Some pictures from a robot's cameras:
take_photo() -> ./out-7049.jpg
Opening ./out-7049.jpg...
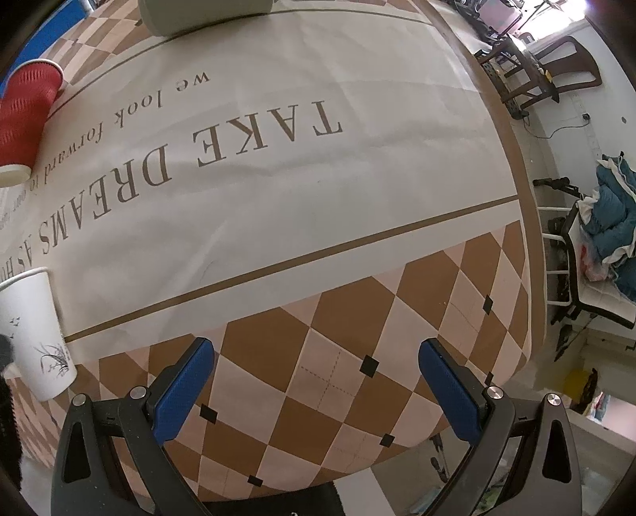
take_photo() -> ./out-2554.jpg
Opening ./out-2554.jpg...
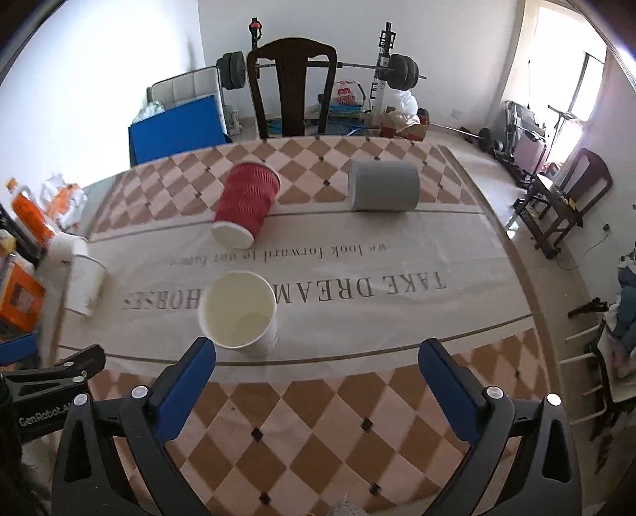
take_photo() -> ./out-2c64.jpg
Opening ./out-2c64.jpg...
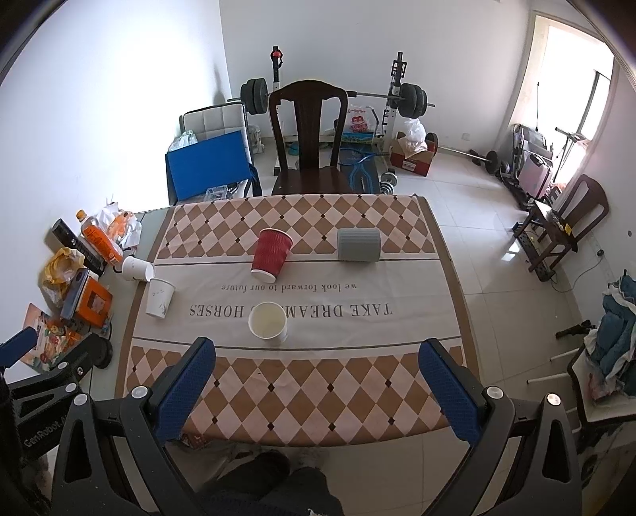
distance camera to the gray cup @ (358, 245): 0.56 metres.
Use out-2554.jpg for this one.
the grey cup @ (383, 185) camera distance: 0.33 metres.
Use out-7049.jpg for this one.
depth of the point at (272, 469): 0.15 metres.
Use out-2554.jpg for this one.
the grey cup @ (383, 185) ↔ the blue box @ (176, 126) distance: 1.04 metres.
